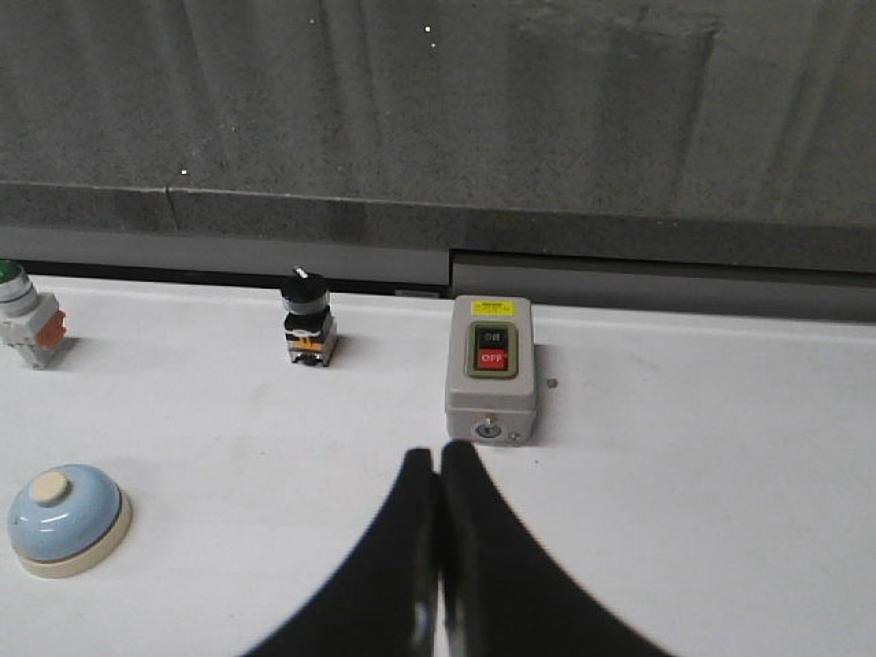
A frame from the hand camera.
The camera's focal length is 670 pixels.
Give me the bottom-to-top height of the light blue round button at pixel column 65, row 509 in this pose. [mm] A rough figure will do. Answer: 43 mm
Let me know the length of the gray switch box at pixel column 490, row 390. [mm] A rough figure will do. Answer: 107 mm
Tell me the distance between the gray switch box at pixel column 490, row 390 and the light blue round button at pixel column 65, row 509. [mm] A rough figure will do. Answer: 252 mm
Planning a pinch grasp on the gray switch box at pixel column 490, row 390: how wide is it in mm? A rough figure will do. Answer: 55 mm
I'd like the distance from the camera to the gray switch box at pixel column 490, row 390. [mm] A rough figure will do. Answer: 424 mm
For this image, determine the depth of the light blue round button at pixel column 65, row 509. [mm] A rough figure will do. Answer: 376 mm
